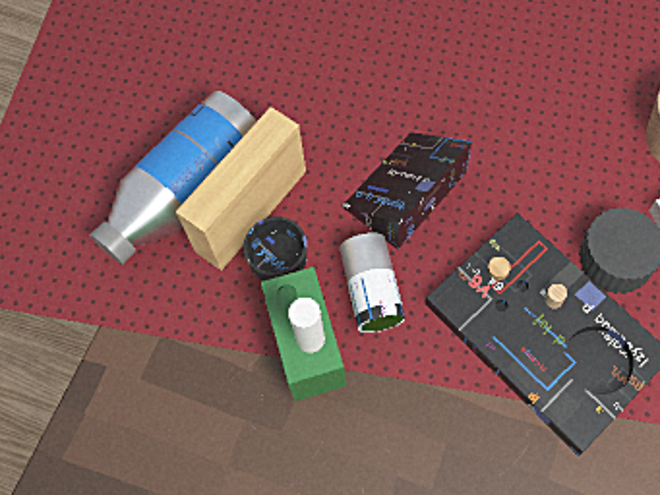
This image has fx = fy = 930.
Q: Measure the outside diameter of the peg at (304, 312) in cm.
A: 1.8 cm.
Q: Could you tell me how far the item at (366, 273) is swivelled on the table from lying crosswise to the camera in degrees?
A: 78 degrees.
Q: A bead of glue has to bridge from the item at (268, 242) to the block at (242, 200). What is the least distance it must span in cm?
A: 0.6 cm.
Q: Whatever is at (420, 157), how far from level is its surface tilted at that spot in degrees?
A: 43 degrees.
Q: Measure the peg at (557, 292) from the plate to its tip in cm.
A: 1.5 cm.
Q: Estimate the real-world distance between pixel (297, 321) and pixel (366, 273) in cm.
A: 10.0 cm.
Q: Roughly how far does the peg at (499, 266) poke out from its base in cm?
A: 0.7 cm.
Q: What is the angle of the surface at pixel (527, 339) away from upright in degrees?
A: 90 degrees.
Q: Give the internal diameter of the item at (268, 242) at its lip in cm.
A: 3.9 cm.
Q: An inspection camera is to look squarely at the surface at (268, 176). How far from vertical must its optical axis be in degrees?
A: 89 degrees.
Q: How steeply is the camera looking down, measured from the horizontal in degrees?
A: 68 degrees.
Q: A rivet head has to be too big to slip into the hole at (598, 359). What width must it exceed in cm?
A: 4.7 cm.
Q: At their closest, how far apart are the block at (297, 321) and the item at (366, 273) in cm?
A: 1.8 cm.
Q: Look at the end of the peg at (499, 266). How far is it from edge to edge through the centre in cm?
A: 1.5 cm.
